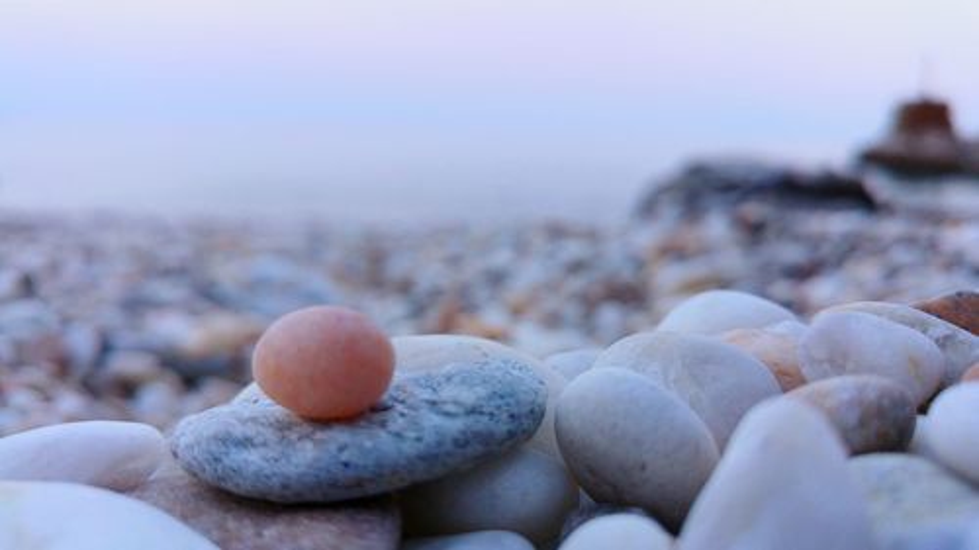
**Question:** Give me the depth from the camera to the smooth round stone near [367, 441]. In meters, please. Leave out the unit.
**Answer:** 0.250

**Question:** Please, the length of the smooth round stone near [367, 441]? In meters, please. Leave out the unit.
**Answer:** 0.055

